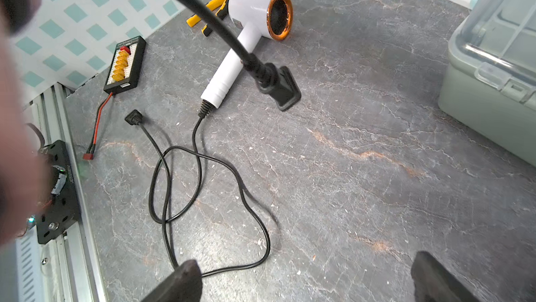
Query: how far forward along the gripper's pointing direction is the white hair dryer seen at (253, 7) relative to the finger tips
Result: approximately 41.1 centimetres
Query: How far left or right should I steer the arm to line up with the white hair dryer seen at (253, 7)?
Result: left: 9.2 centimetres
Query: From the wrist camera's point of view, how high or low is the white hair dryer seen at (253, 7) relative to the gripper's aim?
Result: up: 11.6 centimetres
